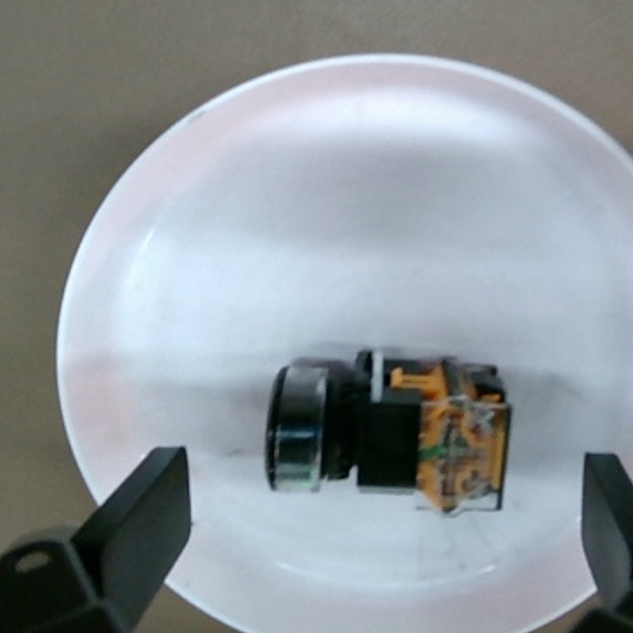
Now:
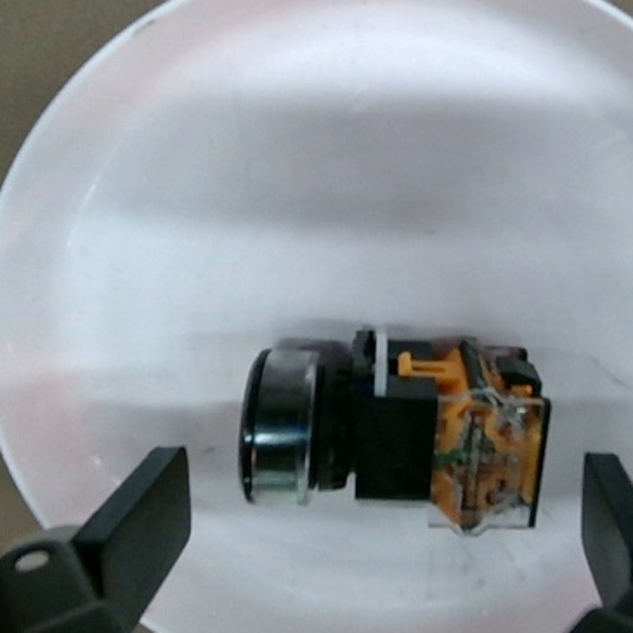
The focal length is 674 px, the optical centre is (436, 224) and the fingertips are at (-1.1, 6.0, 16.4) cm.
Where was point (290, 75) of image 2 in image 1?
[306, 146]
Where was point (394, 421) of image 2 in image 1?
[388, 422]
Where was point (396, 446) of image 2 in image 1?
[389, 443]
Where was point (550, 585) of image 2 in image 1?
[522, 566]
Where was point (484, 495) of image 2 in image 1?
[460, 483]
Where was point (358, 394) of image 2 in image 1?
[359, 401]
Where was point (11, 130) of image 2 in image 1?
[84, 191]
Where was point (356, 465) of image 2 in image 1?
[357, 458]
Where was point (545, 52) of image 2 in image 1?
[504, 130]
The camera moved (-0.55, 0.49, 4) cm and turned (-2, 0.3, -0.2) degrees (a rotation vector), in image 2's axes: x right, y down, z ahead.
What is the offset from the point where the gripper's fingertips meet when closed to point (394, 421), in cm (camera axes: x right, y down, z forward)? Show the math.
Same point in image 1: (388, 422)
Lens distortion: small
Corrected for the turn = (388, 422) rotated by (2, -0.3, 0.2) degrees = (384, 397)
Shift in y = 397 − 421 = -24 px
Pixels from centre = 397 − 224 = 173 px
Depth = (focal length × move down − pixels from centre × move ahead) / shift = (674 × 0.49 − 173 × 4) / (-24) = (330.26 − 692) / (-24) = -361.74 / (-24) = 15.1 cm
Right of the camera = (x − centre x) × depth / focal length = (394 − 436) × 15.1 / 674 = -0.9 cm
Down from the camera = (y − centre y) × depth / focal length = (421 − 224) × 15.1 / 674 = 4.4 cm
Offset = (right, down, depth) − fingertips = (-0.9, 4.4, 15.1) − (-1.1, 6.0, 16.4) = (0.2, -1.6, -1.3) cm
Would closing now pinch that exact spot? maybe
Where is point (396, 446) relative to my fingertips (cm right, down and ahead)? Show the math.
Same point in image 1: (389, 443)
Lens distortion: small
Corrected for the turn = (389, 443) rotated by (2, -0.3, 0.2) degrees = (385, 417)
Shift in y = 417 − 446 = -29 px
Pixels from centre = 417 − 224 = 193 px
Depth = (focal length × move down − pixels from centre × move ahead) / shift = (674 × 0.49 − 193 × 4) / (-29) = (330.26 − 772) / (-29) = -441.74 / (-29) = 15.2 cm
Right of the camera = (x − centre x) × depth / focal length = (396 − 436) × 15.2 / 674 = -0.9 cm
Down from the camera = (y − centre y) × depth / focal length = (446 − 224) × 15.2 / 674 = 5.0 cm
Offset = (right, down, depth) − fingertips = (-0.9, 5.0, 15.2) − (-1.1, 6.0, 16.4) = (0.2, -1.0, -1.2) cm
Would closing now pinch that exact spot? maybe
